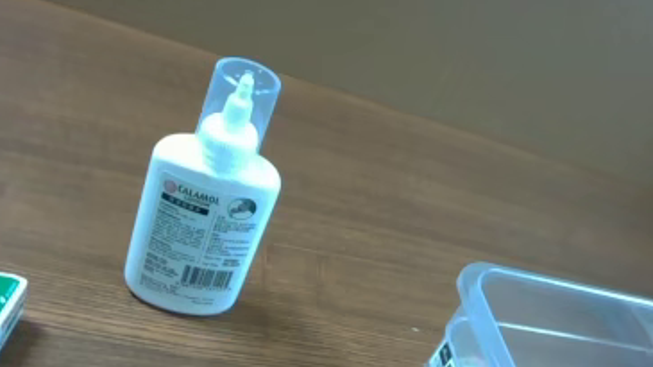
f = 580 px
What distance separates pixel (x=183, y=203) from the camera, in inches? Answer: about 10.6 in
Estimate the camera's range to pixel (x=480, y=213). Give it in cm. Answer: about 53.1 cm
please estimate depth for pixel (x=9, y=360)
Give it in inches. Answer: about 9.9 in
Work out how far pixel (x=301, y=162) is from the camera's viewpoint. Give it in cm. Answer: about 48.4 cm
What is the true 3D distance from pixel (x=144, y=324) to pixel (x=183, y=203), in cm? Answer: about 7.5 cm
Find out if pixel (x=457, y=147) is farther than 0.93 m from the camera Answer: no
